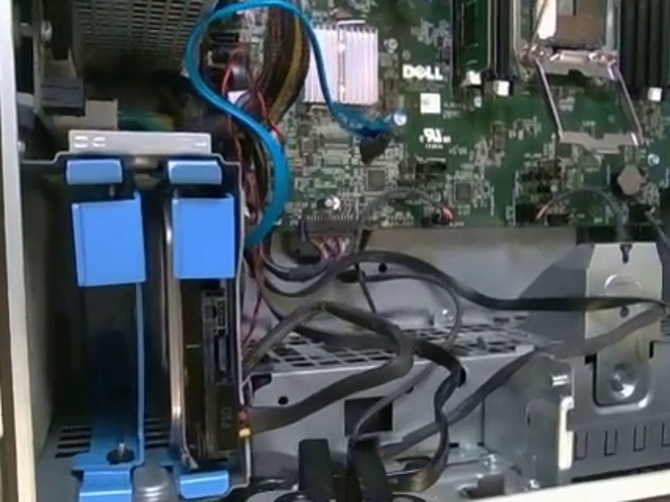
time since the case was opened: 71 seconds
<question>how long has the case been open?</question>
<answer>71 seconds</answer>
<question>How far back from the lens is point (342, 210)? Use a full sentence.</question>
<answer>Along the camera's viewing axis, point (342, 210) is 360 mm out.</answer>
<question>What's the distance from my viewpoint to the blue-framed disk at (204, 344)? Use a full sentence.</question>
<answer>In this image, the depth of the blue-framed disk at (204, 344) is roughly 206 mm.</answer>
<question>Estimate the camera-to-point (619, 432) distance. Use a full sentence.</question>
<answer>Point (619, 432) lies at roughly 335 mm from the camera.</answer>
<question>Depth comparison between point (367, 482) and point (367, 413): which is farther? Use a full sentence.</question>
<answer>For point (367, 482) versus point (367, 413), the deeper object is point (367, 413).</answer>
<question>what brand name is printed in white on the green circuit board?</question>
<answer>dell</answer>
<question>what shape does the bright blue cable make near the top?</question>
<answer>it curves over in an arch, like a big loop that's open at the bottom.</answer>
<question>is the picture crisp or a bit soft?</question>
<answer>a bit soft and grainy</answer>
